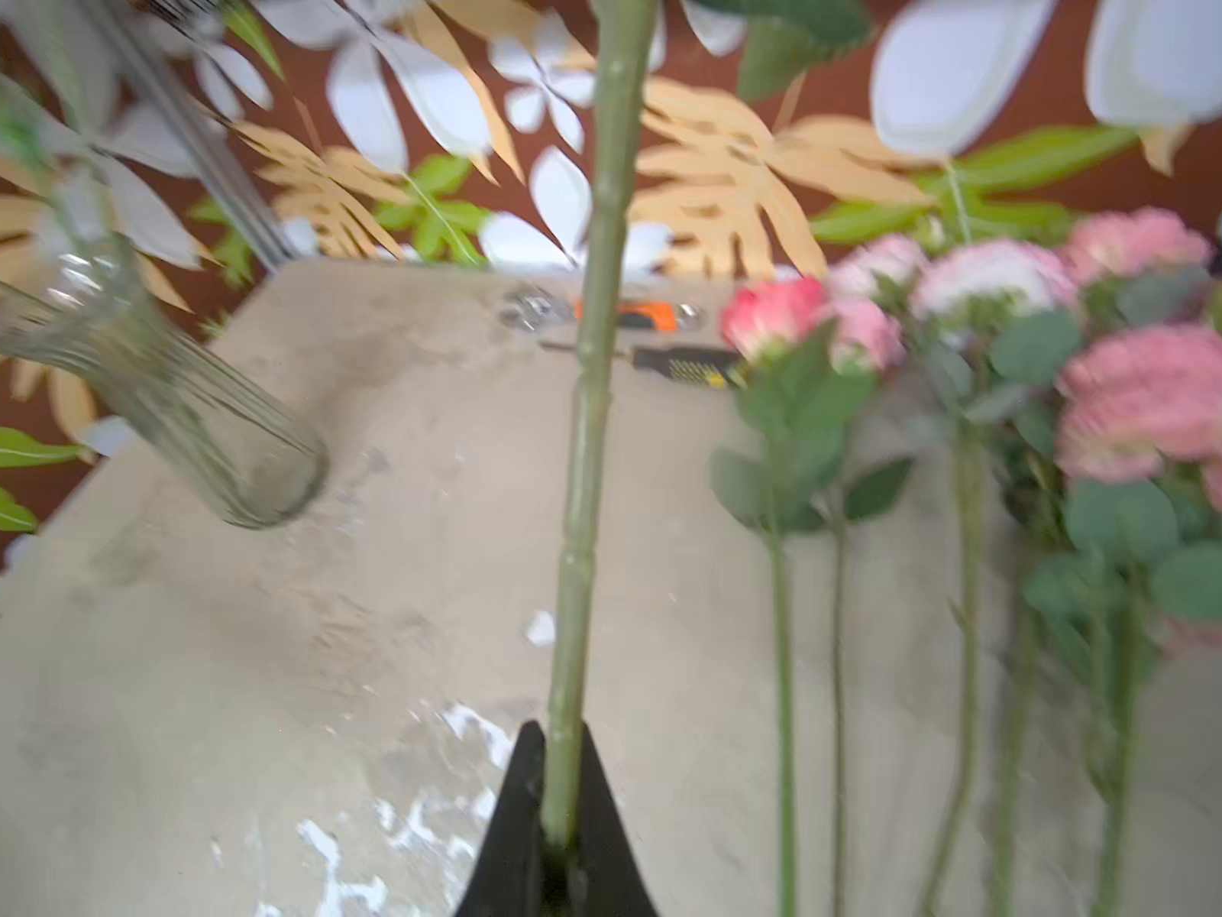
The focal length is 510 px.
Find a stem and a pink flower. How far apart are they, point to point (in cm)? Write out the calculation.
Stem: pixel (967, 520), depth ≈ 31.0 cm
Pink flower: pixel (1120, 243), depth ≈ 29.1 cm
Difference across the image ≈ 16.5 cm
Depth difference = 31.0 − 29.1 = 1.9 cm
Total distance = √(difference across the image² + depth difference²) = √(16.5² + 1.9²) = 16.6 cm
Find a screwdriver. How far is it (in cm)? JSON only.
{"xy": [707, 367], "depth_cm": 39.8}
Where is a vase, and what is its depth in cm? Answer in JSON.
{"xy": [224, 431], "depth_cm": 38.5}
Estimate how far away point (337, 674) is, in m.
0.366
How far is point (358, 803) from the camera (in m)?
0.316
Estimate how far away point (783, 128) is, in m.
0.392
